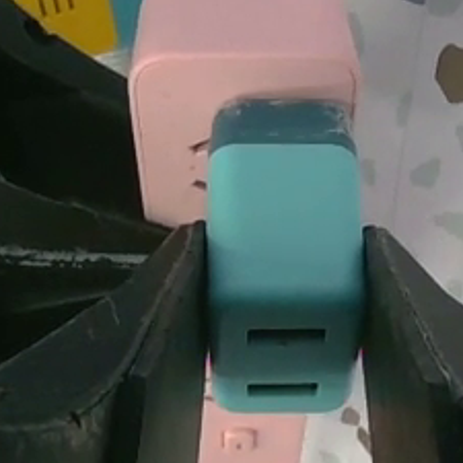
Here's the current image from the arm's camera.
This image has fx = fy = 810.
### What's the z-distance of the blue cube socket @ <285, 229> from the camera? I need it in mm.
approx. 133 mm

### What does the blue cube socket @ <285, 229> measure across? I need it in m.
approx. 0.025 m

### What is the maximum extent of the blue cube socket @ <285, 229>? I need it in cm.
approx. 5.5 cm

